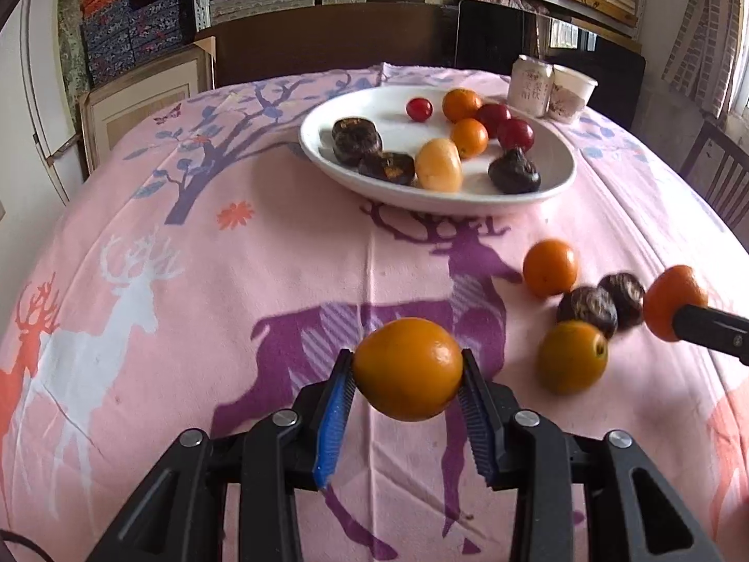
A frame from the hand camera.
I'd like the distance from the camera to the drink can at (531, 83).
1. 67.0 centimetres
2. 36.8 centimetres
2. 36.8 centimetres
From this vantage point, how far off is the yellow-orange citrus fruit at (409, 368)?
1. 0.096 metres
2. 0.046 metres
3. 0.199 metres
1. 0.096 metres
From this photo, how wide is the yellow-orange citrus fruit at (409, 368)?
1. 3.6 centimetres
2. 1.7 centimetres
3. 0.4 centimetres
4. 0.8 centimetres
1. 3.6 centimetres
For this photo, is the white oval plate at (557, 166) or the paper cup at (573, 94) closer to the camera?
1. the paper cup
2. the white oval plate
2. the white oval plate
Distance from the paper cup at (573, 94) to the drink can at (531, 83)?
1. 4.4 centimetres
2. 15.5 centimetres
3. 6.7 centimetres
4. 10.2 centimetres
3. 6.7 centimetres
